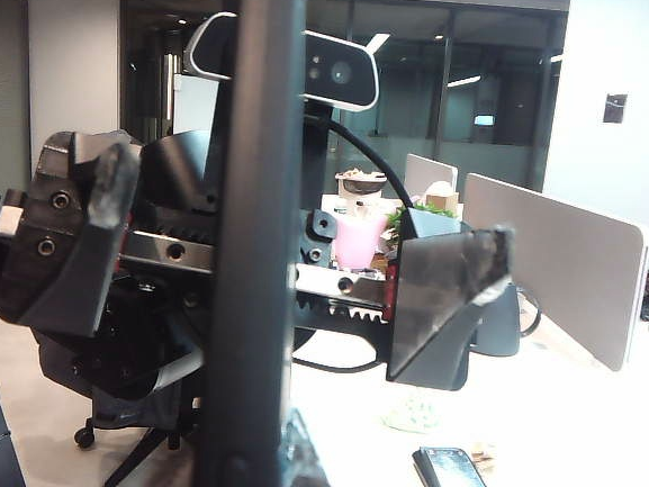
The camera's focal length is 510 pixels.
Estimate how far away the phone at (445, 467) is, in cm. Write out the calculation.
Physical size ≈ 8.6 cm
Opposite edges: (415, 467), (475, 467)
Size in pixels = 475 - 415 = 60 px
Depth = focal length × physical size / size in pixels = 510 × 8.6 / 60 = 73.1 cm
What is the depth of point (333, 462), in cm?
76.7
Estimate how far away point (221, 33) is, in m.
0.189
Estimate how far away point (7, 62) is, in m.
4.731
